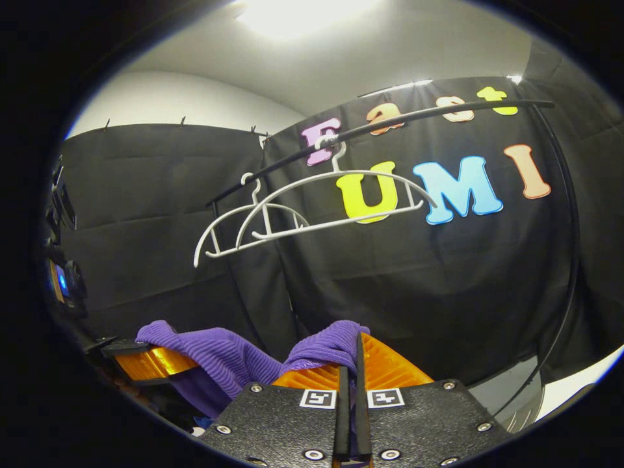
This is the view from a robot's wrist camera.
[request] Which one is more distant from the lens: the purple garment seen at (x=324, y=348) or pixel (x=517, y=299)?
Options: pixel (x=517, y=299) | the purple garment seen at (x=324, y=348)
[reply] pixel (x=517, y=299)
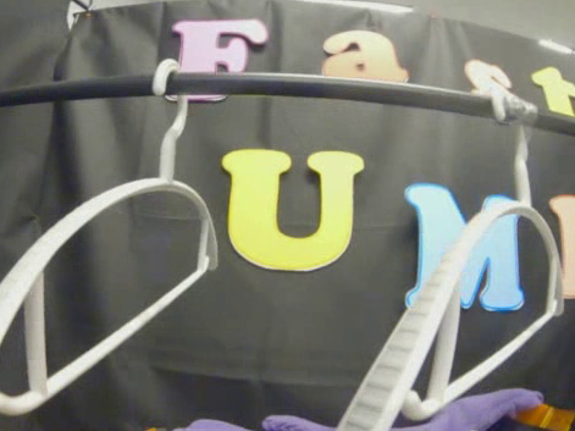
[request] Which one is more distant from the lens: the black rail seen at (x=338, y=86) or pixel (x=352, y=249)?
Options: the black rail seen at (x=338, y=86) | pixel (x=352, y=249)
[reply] pixel (x=352, y=249)
